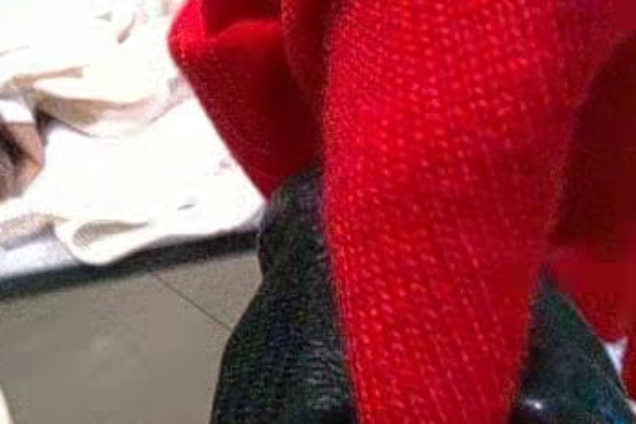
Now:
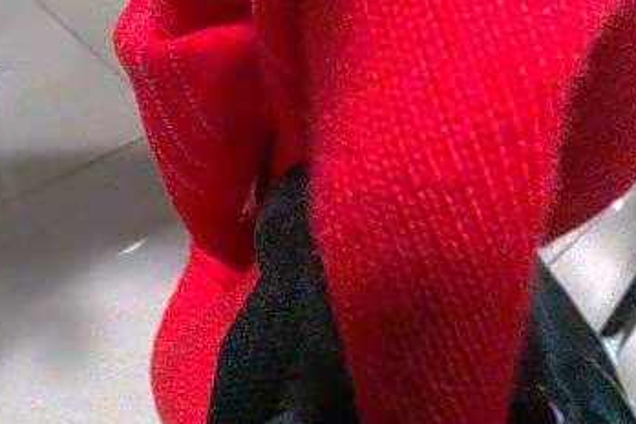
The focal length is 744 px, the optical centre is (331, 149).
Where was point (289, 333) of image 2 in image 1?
on the gripper
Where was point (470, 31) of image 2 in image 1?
moved
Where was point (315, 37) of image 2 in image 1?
on the gripper
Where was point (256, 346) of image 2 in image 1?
on the gripper
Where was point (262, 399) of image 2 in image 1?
on the gripper
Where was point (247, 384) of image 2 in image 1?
on the gripper
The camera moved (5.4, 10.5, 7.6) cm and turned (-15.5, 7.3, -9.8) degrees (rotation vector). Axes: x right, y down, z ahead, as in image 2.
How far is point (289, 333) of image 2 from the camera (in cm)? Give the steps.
Match in image 1: it moves with the camera, so can't triangulate
Depth ~ 6.4 cm
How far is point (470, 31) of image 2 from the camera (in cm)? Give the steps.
Match in image 1: it moved, so can't triangulate
Depth ~ 5.2 cm
